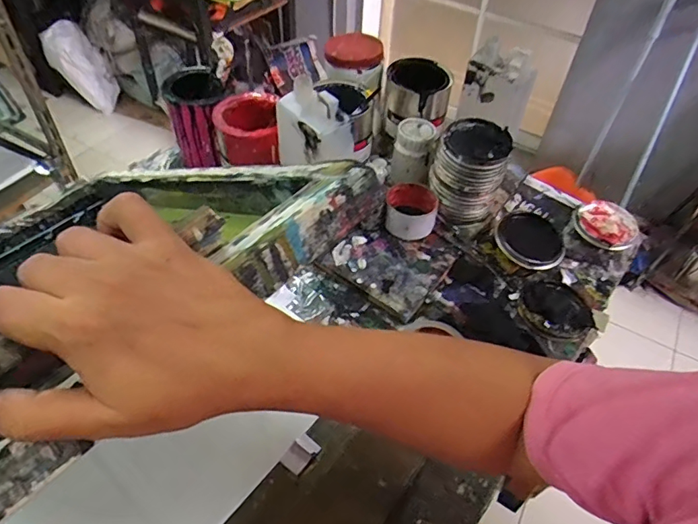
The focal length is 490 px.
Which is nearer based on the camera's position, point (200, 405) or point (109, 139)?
point (200, 405)

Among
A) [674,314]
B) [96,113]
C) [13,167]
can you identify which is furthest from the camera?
[96,113]

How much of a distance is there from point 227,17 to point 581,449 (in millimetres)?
1848

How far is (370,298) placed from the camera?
68.0cm

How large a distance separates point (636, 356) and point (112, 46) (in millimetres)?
2551

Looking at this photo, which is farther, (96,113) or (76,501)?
(96,113)

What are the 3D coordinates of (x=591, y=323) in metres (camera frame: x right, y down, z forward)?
(0.347, 0.088, 0.678)

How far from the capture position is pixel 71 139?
94.98 inches

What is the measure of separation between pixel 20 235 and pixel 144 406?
0.581 meters

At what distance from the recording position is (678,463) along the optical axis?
0.258 meters

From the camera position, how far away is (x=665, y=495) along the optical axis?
0.848 feet

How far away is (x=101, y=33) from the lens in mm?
2328

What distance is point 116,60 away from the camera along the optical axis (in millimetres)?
2309

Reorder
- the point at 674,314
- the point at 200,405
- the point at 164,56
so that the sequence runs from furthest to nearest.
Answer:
the point at 164,56, the point at 674,314, the point at 200,405

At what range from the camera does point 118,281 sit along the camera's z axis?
248mm

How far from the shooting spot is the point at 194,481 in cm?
52.6

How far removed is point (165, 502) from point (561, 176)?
6.806 feet

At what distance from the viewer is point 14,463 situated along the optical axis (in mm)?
240

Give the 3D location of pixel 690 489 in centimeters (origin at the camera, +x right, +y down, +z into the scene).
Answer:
(17.9, 12.0, 24.6)

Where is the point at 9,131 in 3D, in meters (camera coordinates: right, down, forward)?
(-1.044, -0.401, 1.560)

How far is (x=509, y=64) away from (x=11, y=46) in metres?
1.178

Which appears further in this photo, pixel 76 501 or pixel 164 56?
pixel 164 56

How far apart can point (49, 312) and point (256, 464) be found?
37.2cm
